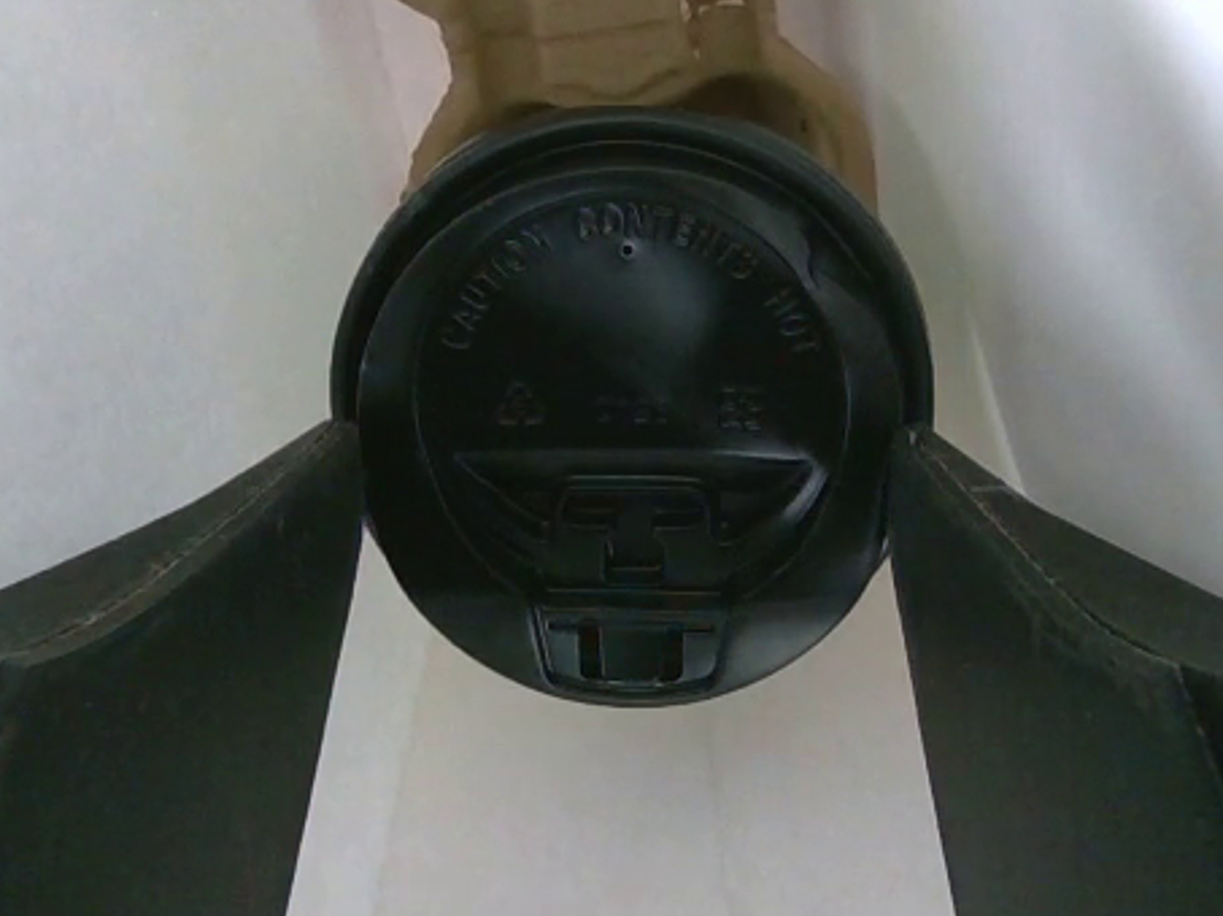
width of the black lid in scene (mm):
77
